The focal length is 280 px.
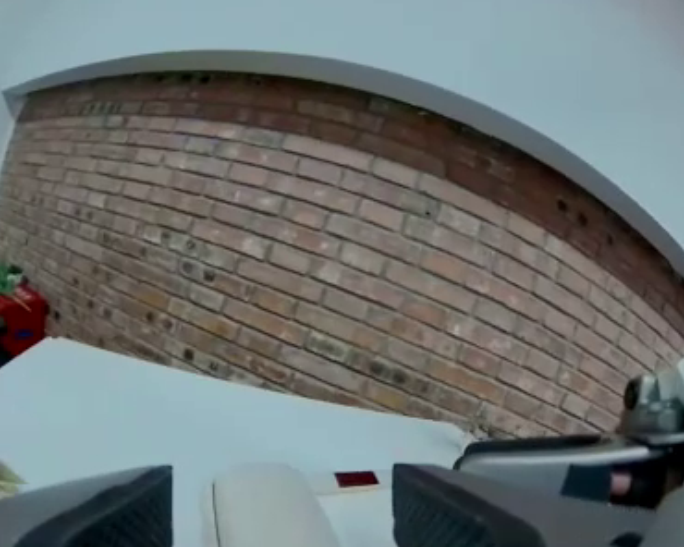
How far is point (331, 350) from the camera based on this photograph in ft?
2.18

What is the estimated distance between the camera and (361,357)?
0.66m

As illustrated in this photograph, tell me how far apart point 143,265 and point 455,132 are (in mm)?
923

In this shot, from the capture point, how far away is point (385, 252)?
0.68 meters

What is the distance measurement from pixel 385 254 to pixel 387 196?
0.14 m

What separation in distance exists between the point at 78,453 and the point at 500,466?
288 mm

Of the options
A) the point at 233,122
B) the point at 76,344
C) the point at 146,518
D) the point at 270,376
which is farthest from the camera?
the point at 233,122

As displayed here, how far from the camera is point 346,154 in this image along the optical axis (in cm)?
70.4

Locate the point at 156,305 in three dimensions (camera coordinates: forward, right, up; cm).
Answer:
(68.5, -52.8, -7.5)

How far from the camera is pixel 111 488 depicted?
0.04 meters

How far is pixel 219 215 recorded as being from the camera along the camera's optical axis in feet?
2.30

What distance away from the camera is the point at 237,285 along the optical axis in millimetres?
683

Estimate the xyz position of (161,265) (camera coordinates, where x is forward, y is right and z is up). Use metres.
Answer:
(0.695, -0.503, 0.042)

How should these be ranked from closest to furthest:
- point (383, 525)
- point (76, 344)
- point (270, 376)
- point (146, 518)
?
1. point (146, 518)
2. point (383, 525)
3. point (76, 344)
4. point (270, 376)

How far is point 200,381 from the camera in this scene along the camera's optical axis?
32.8 centimetres

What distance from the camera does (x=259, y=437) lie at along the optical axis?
0.899 ft

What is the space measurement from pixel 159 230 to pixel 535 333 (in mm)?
1046

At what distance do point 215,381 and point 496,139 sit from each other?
845 millimetres

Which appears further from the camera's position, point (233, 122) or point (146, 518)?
point (233, 122)

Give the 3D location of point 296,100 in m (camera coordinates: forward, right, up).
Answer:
(0.721, -0.105, 0.473)

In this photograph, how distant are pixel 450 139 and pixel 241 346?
75.1cm

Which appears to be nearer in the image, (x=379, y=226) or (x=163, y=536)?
(x=163, y=536)

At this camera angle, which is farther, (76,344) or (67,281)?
(67,281)
